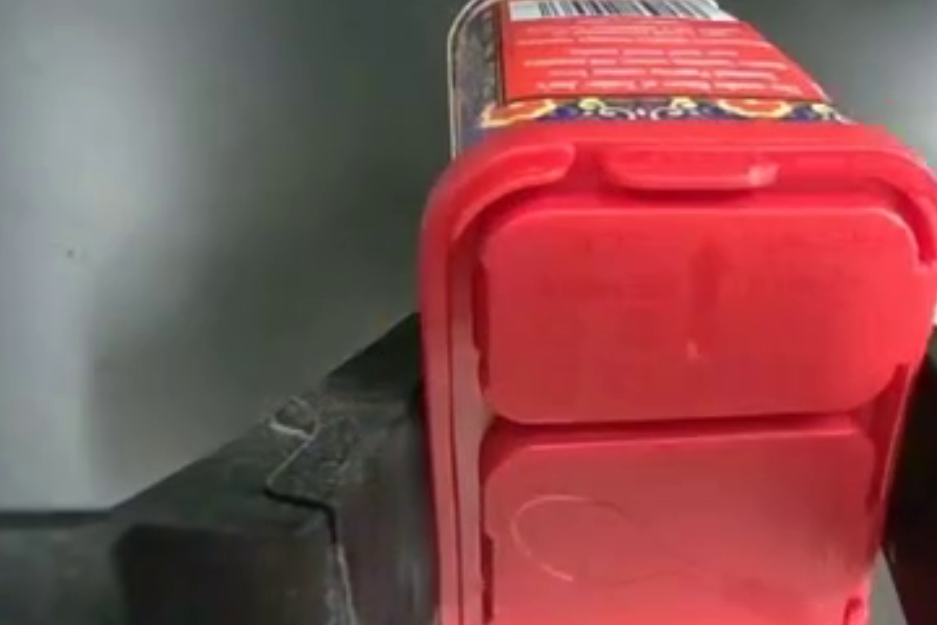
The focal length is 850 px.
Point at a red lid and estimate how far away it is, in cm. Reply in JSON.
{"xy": [672, 290], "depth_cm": 7.1}
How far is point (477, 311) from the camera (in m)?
0.071
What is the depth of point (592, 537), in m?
0.080
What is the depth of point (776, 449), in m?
0.079
